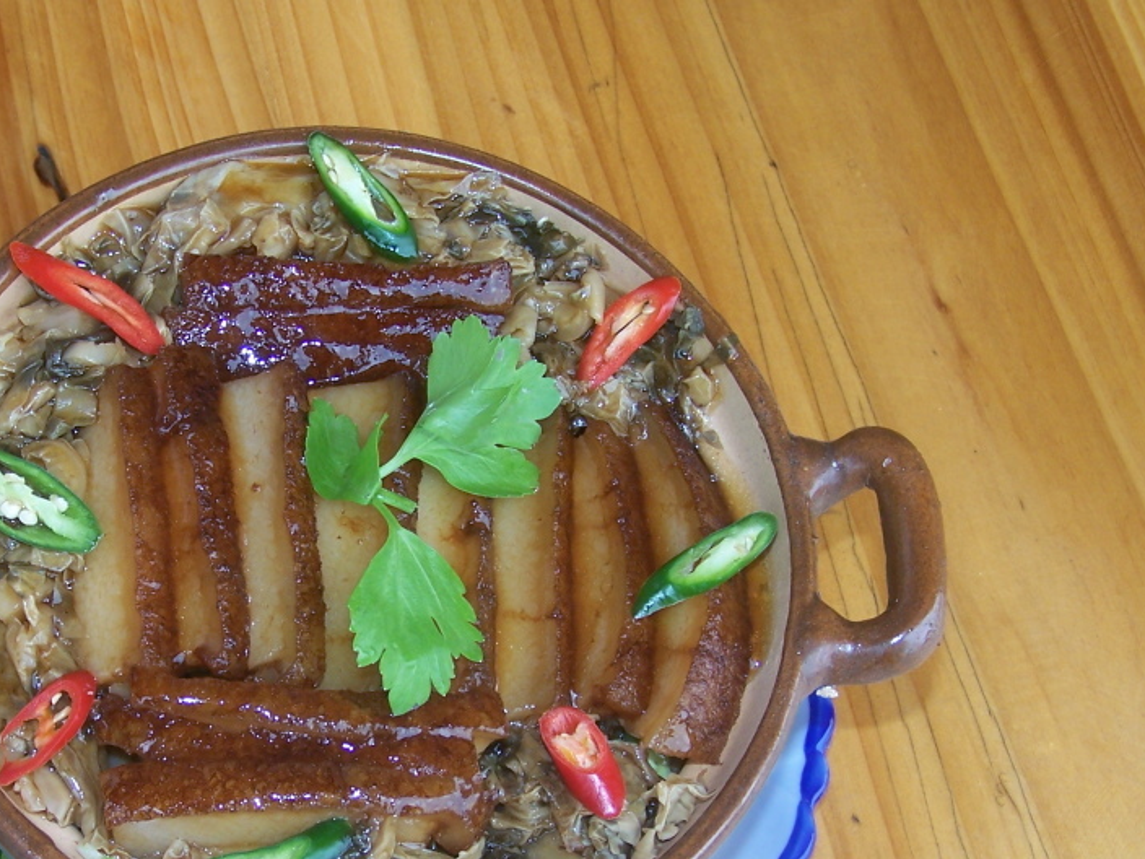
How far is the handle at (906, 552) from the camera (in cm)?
47.7
